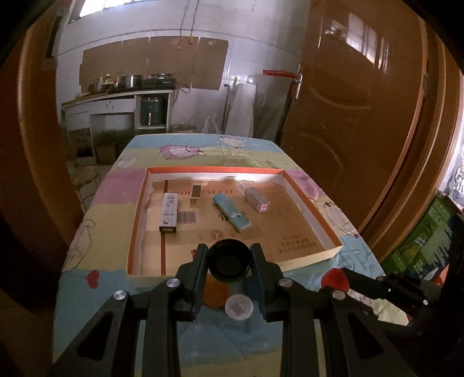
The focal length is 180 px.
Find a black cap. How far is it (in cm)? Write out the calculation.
Location: (229, 261)
Endpoints: (229, 238), (229, 283)
Size in the image = 283 - 238 = 45 px
True size ≈ 3.1 cm
Depth = focal length · true size / size in the image = 180 · 3.1 / 45 = 12.4 cm
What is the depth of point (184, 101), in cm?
174.0
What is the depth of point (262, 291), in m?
0.078
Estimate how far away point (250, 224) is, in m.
0.271
